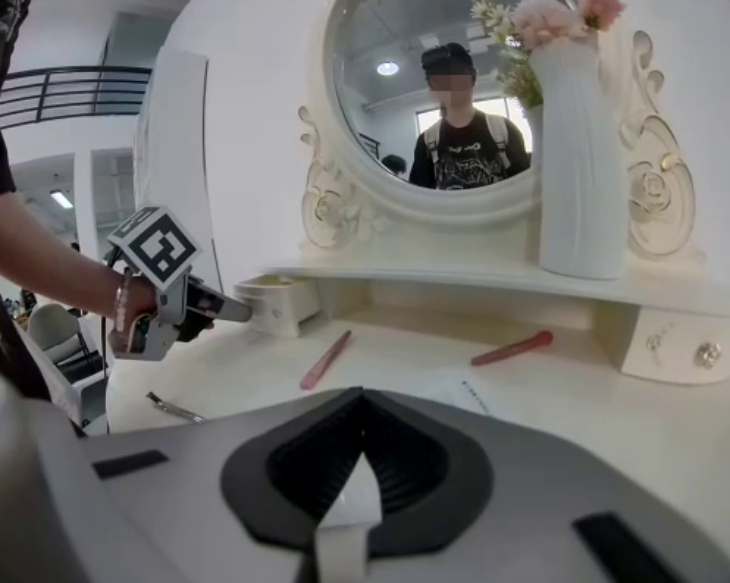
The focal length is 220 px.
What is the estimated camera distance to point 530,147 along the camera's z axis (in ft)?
0.725

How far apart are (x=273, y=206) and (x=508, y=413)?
62.4cm

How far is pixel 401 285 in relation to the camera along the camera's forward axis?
37.5 cm

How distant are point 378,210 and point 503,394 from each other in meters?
0.316

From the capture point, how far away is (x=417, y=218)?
31.6 centimetres

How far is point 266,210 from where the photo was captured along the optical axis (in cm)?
57.1

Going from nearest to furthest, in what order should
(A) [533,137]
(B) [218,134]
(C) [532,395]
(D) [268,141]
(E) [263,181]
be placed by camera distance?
(C) [532,395] → (A) [533,137] → (D) [268,141] → (E) [263,181] → (B) [218,134]

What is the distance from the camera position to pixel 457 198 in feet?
0.896

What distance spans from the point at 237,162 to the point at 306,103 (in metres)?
0.389

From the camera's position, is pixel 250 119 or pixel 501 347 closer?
pixel 501 347

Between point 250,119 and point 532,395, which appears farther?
point 250,119

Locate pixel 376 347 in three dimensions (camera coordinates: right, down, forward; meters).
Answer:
(0.014, 0.068, 0.264)

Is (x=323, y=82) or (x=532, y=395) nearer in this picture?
(x=532, y=395)

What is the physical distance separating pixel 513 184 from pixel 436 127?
0.152 m

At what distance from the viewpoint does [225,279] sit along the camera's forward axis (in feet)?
2.978

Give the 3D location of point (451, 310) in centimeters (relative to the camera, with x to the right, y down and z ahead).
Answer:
(13.7, 3.1, 33.6)

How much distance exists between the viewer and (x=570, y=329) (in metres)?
0.224

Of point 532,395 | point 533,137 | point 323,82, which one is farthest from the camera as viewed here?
point 323,82

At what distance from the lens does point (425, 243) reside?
0.332m

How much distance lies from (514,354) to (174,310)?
365 mm

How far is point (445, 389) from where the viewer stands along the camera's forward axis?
0.180 m

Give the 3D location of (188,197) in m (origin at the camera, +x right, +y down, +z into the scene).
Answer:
(-0.765, -0.399, 0.771)

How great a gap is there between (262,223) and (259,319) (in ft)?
1.301
